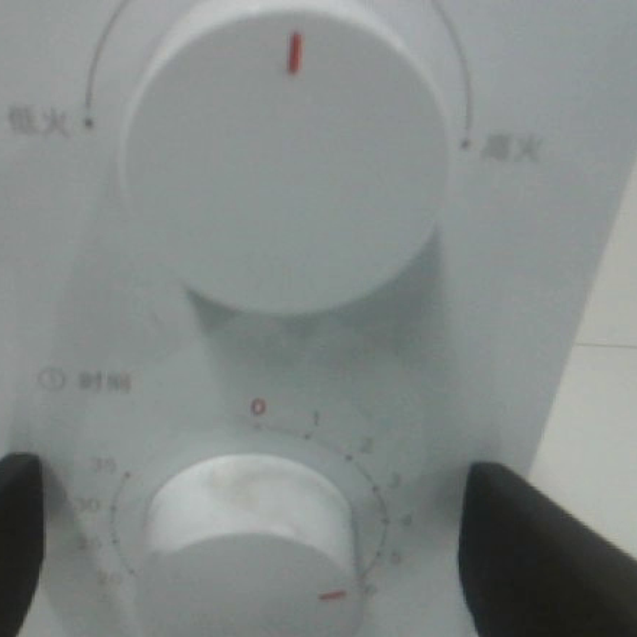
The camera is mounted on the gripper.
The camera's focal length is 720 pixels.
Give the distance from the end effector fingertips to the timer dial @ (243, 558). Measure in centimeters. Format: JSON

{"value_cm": 1.1}

